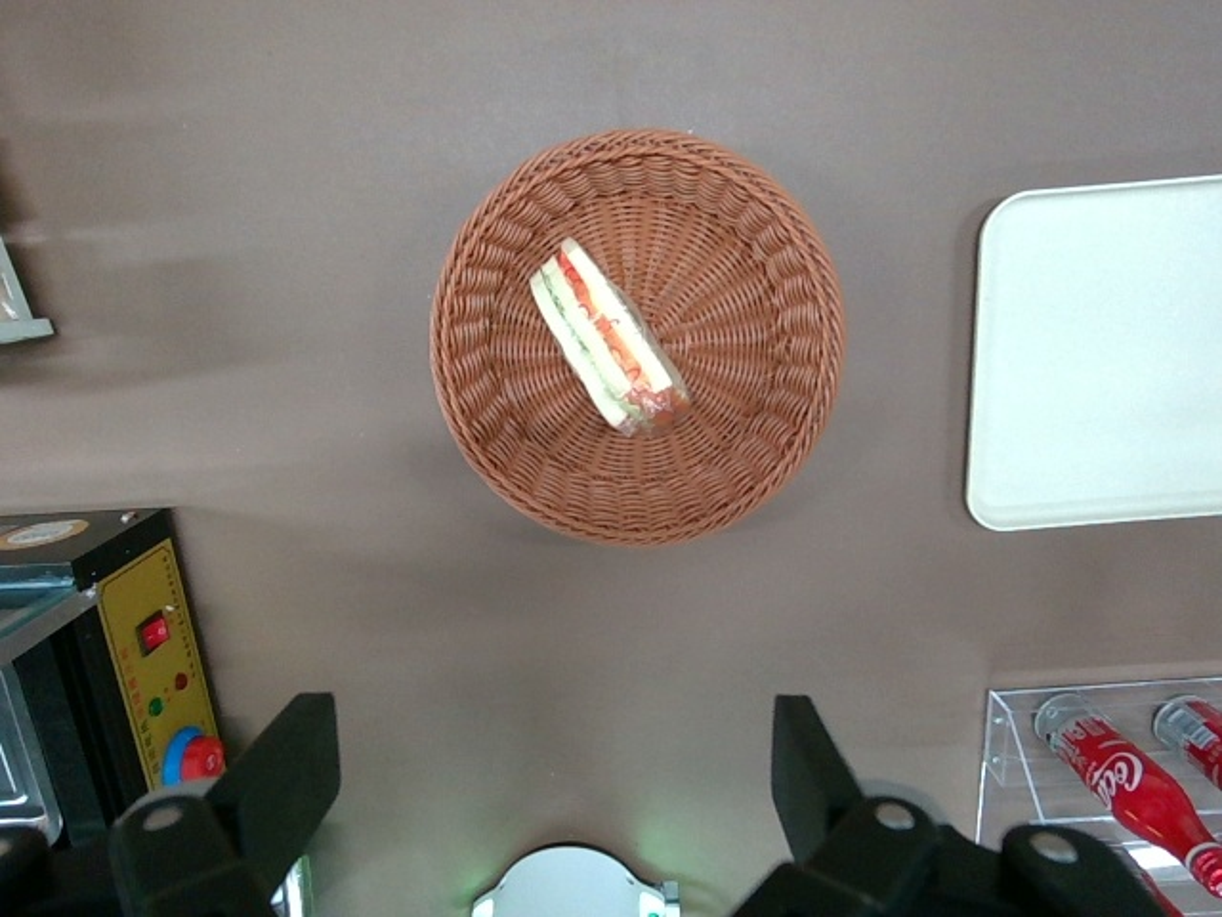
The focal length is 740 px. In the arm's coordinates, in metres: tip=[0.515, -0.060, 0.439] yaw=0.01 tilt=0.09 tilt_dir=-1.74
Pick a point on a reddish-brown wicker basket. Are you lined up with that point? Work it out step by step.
Reddish-brown wicker basket: pixel (722, 262)
Where the gripper would land: (606, 396)
Offset right in the picture ≈ 0.088 m
Offset up in the picture ≈ 0.102 m
Picture right, in the arm's axes = (cos(yaw), sin(yaw)) = (cos(0.01), sin(0.01)) = (1.000, 0.010)
Picture up, in the arm's axes = (-sin(yaw), cos(yaw)) = (-0.010, 1.000)
Move = offset right · picture right + offset up · picture up = 0.088 · (1.000, 0.010) + 0.102 · (-0.010, 1.000) = (0.087, 0.103) m
Goal = tip + move = (0.515, -0.060) + (0.087, 0.103) = (0.602, 0.043) m
Length of the move = √(0.087² + 0.103²) = 0.135 m
Lined up (within 0.02 m)? 0.135 ≥ 0.02, so no
